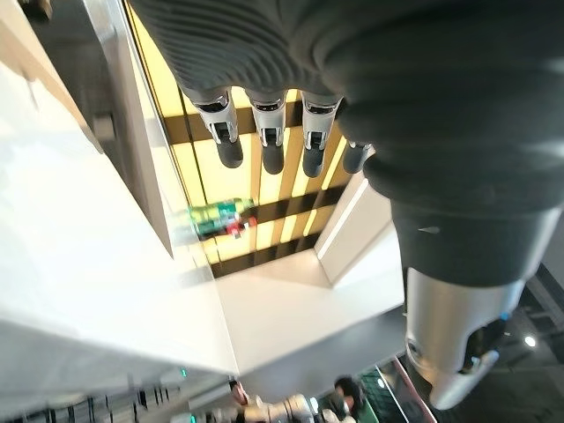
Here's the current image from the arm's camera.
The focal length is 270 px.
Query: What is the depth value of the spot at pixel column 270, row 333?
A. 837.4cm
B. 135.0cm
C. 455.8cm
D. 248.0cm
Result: B. 135.0cm
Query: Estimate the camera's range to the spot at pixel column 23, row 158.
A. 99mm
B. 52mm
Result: A. 99mm
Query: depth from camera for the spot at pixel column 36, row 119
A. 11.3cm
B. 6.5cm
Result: A. 11.3cm
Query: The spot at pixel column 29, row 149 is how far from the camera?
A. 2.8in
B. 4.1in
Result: B. 4.1in
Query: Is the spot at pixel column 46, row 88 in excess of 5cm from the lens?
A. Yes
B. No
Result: A. Yes
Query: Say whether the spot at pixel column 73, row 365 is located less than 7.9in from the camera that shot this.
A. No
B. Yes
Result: B. Yes
